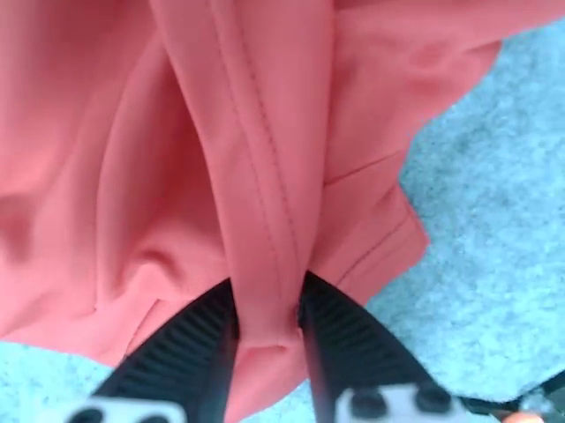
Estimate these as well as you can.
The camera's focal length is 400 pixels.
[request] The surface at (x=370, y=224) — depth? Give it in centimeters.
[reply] Roughly 12.5 centimeters.
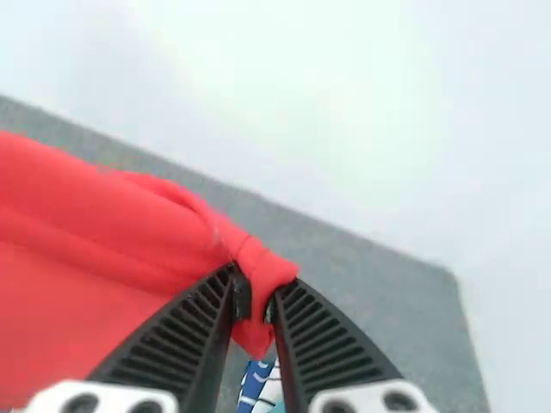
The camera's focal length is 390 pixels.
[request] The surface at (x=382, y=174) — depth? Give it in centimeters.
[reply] Roughly 56.4 centimeters.
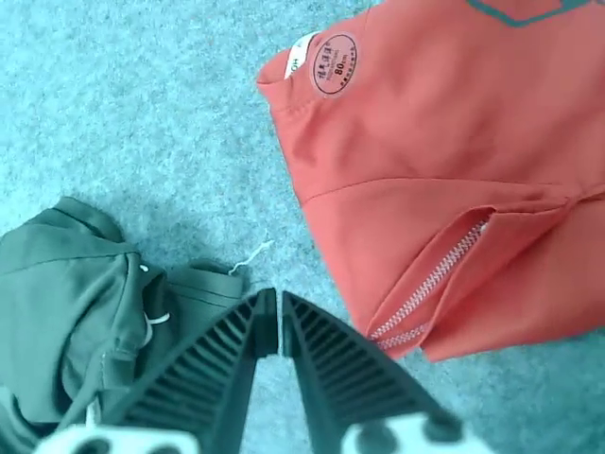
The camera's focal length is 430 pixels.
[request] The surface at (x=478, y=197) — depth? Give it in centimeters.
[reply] Roughly 20.4 centimeters.
